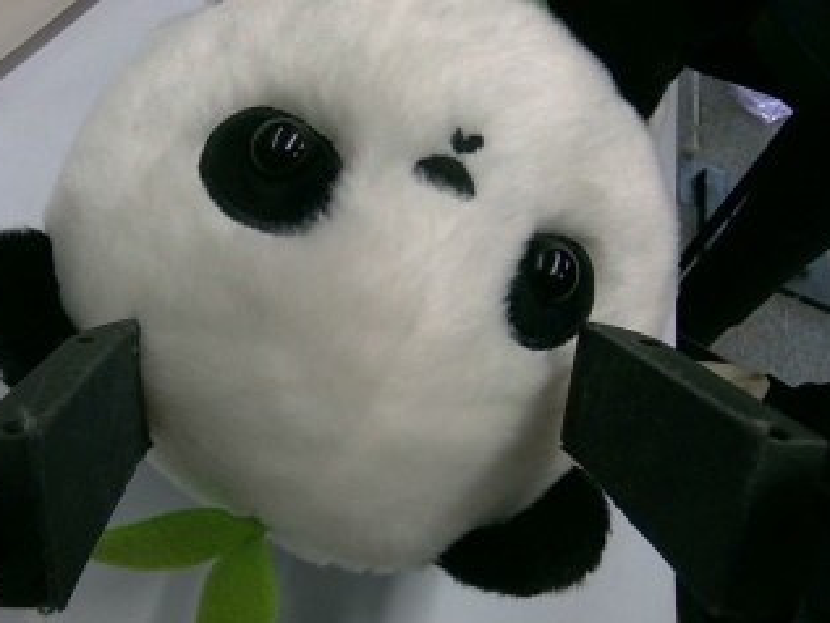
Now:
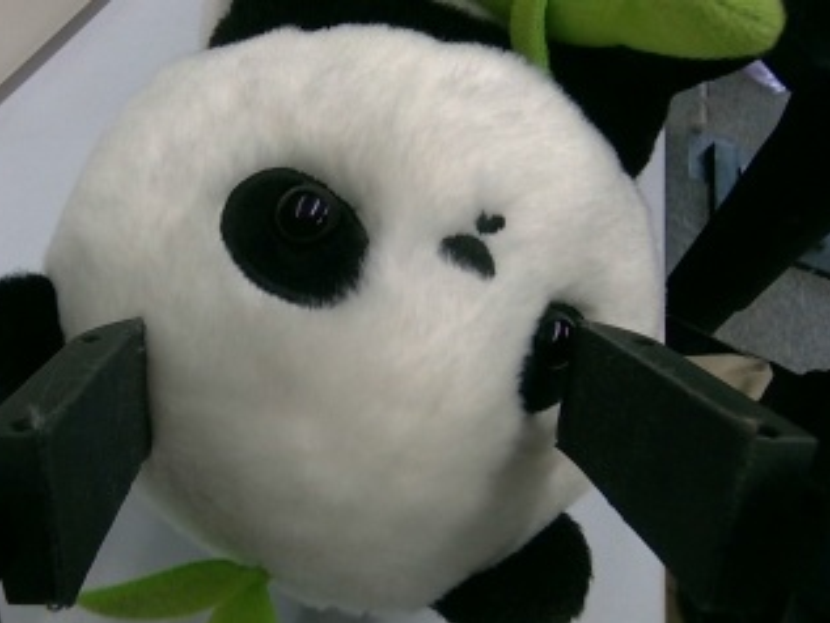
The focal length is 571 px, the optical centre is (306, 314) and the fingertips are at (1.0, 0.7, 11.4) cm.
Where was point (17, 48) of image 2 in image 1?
[38, 11]
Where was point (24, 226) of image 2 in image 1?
[28, 185]
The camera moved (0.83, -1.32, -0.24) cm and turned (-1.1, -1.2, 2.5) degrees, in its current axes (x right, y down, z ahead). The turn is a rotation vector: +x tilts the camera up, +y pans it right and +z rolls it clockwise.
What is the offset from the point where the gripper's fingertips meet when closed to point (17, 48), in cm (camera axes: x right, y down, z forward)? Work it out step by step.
In image 1: (38, 11)
Lens distortion: small
Corrected for the turn = (38, 11) rotated by (1.1, 1.2, -2.5) degrees = (37, 12)
Shift in y = 12 − 48 = -36 px
Pixels from centre = 12 − 314 = -302 px
Depth = (focal length × move down − pixels from centre × move ahead) / shift = (571 × (-1.32) − (-302) × (-0.24)) / (-36) = (-753.72 − 72.48) / (-36) = -826.2 / (-36) = 23.0 cm
Right of the camera ≈ -11.9 cm
Down from the camera ≈ -10.8 cm
From the fingertips = (right, down, depth) − fingertips = (-11.9, -10.8, 23.0) − (1.0, 0.7, 11.4) = (-12.9, -11.5, 11.6) cm
Between the fingers? no
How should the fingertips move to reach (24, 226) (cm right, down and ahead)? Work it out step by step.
In image 1: (28, 185)
Lens distortion: small
Corrected for the turn = (28, 185) rotated by (1.1, 1.2, -2.5) degrees = (36, 187)
Shift in y = 187 − 226 = -39 px
Pixels from centre = 187 − 314 = -127 px
Depth = (focal length × move down − pixels from centre × move ahead) / shift = (571 × (-1.32) − (-127) × (-0.24)) / (-39) = (-753.72 − 30.48) / (-39) = -784.2 / (-39) = 20.1 cm
Right of the camera = (x − centre x) × depth / focal length = (24 − 306) × 20.1 / 571 = -9.9 cm
Down from the camera = (y − centre y) × depth / focal length = (226 − 314) × 20.1 / 571 = -3.1 cm
From the fingertips = (right, down, depth) − fingertips = (-9.9, -3.1, 20.1) − (1.0, 0.7, 11.4) = (-10.9, -3.8, 8.7) cm
Between the fingers? no
